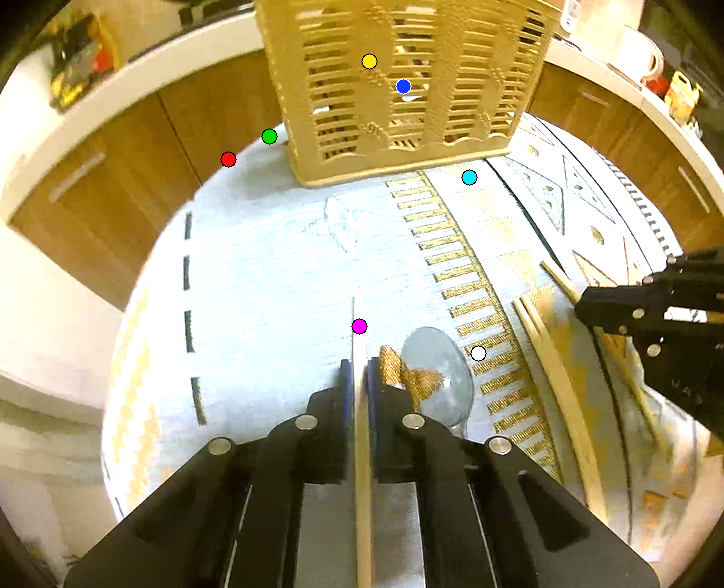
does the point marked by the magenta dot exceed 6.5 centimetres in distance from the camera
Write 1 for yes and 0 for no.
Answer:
1
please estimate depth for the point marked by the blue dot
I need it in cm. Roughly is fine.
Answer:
12 centimetres
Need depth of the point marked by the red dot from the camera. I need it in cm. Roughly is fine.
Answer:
33 centimetres
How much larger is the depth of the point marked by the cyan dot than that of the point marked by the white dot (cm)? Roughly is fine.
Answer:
5 centimetres
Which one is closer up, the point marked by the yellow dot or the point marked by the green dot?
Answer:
the point marked by the yellow dot
